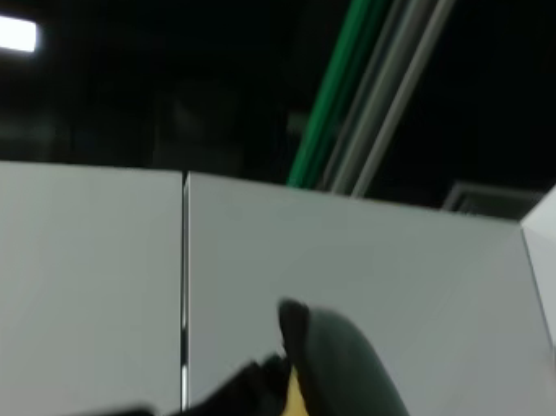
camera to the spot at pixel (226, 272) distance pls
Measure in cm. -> The camera is 90.4 centimeters from the spot at pixel (226, 272).
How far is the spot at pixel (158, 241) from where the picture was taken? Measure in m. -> 0.916 meters from the camera.
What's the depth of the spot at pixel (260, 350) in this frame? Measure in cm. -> Roughly 85.7 centimeters from the viewpoint.
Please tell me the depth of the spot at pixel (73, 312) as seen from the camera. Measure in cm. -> I'd say 84.9 centimeters.
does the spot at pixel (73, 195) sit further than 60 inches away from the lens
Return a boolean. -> false
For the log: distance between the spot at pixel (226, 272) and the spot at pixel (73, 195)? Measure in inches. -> About 6.5 inches, straight-line.
